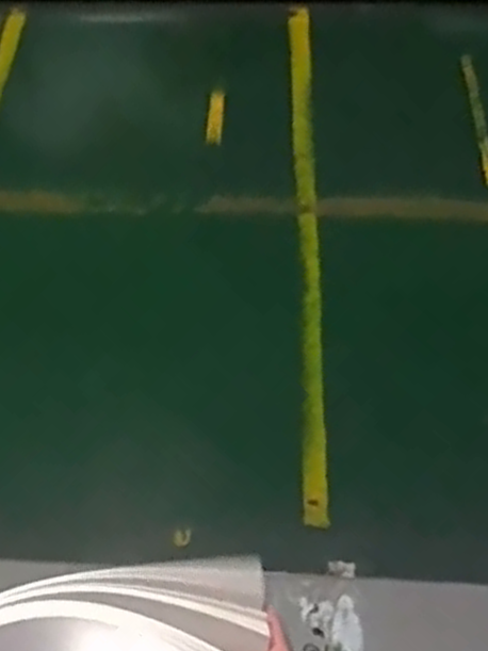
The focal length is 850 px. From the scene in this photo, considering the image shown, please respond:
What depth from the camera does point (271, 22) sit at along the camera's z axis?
1.11 m

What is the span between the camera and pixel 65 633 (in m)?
0.49

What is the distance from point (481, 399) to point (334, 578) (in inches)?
15.51

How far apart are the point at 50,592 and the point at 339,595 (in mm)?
220

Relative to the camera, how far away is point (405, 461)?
926mm

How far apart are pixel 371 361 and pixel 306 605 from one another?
411 millimetres

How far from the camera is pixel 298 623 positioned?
55.2 cm

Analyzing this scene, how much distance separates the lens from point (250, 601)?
449 mm

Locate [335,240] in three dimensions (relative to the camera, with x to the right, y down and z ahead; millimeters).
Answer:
(92, -85, 908)

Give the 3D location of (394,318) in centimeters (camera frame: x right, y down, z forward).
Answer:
(15.7, -0.5, 92.8)

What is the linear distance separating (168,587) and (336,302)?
20.67 inches

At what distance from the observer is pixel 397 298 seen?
924mm

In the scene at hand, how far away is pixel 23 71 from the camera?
1338mm

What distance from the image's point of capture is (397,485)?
925 millimetres

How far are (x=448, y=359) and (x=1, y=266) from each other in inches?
18.57

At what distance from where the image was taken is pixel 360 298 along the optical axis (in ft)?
3.04

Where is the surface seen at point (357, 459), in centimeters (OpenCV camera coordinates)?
(12.2, 14.8, 93.3)
